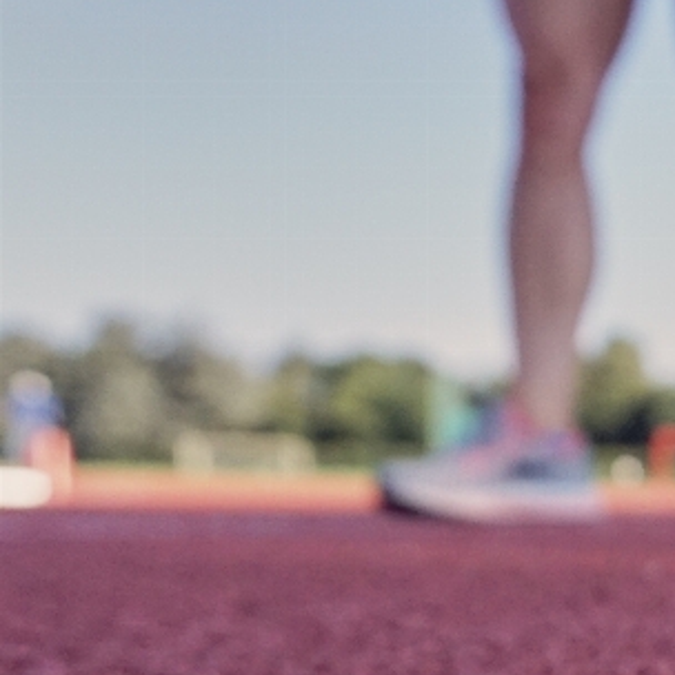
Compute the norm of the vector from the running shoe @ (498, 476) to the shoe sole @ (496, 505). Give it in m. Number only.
0.06

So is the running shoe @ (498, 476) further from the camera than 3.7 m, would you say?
no

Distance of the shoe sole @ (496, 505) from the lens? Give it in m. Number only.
2.79

